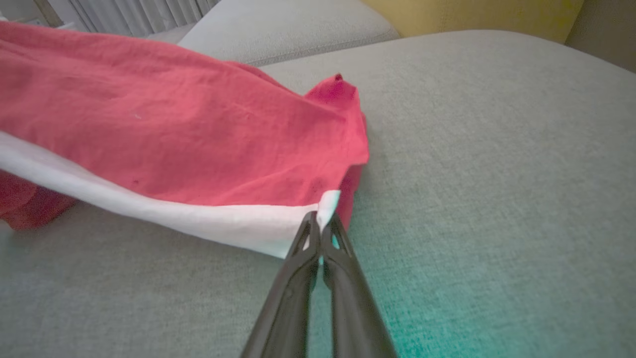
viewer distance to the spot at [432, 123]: 172 millimeters
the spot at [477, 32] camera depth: 344 millimeters
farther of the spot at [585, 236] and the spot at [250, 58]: The spot at [250, 58]
